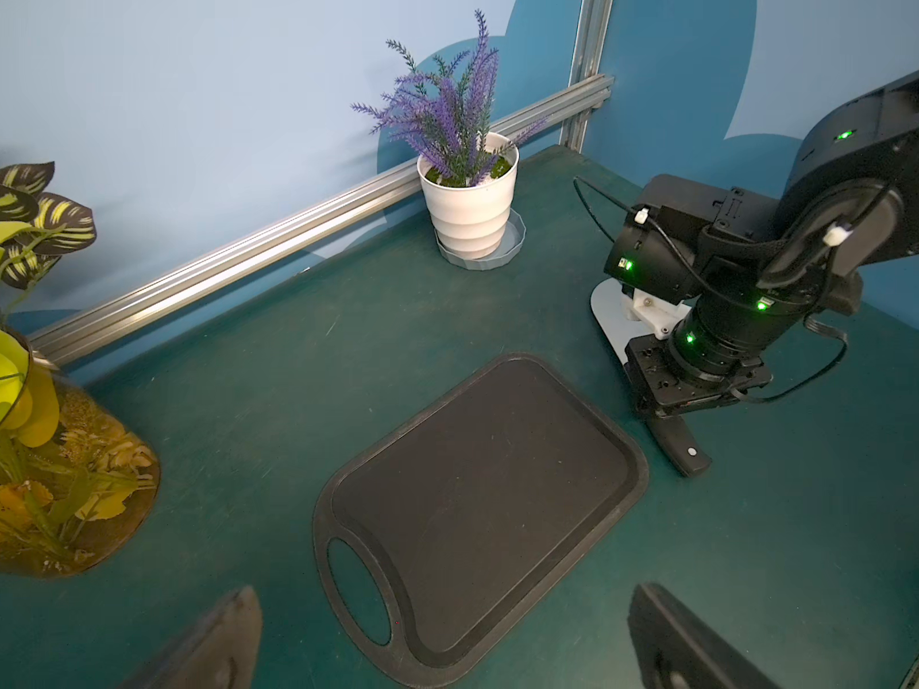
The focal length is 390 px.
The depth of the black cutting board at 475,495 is 37 centimeters.
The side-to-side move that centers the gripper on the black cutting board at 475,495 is 3 centimeters right.
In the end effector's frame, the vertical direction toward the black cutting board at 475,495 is down.
